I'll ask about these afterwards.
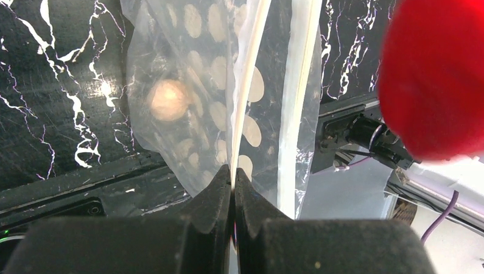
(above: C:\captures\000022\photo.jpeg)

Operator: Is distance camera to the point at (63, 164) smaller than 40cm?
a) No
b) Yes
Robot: b) Yes
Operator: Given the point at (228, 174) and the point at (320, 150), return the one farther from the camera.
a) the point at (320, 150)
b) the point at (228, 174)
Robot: a) the point at (320, 150)
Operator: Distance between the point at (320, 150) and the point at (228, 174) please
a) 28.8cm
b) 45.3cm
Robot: b) 45.3cm
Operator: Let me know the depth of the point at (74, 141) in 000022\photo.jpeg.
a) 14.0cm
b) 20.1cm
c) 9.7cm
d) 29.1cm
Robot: d) 29.1cm
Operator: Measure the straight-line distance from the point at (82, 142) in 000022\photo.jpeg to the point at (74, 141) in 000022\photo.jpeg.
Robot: 0.7cm
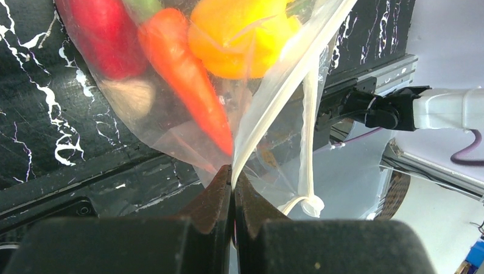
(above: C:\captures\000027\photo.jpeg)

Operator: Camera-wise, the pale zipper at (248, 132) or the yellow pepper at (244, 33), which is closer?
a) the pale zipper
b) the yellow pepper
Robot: a) the pale zipper
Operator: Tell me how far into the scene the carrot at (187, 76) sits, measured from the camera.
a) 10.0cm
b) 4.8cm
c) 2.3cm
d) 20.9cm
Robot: d) 20.9cm
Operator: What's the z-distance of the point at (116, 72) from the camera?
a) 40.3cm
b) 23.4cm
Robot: b) 23.4cm
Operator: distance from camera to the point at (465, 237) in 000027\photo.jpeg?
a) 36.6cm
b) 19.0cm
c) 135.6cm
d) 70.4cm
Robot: c) 135.6cm
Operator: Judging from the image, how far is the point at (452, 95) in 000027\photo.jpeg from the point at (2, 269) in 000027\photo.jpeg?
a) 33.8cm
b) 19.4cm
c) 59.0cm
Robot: c) 59.0cm
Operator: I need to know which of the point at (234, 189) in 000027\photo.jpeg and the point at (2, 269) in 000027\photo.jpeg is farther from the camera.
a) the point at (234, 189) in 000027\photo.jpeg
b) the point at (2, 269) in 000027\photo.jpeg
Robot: b) the point at (2, 269) in 000027\photo.jpeg
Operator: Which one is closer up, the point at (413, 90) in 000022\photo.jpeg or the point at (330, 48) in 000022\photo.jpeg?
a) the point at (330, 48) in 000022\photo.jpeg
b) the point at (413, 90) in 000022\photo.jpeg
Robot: b) the point at (413, 90) in 000022\photo.jpeg
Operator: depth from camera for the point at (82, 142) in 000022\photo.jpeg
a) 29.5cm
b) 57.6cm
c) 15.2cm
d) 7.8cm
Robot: a) 29.5cm
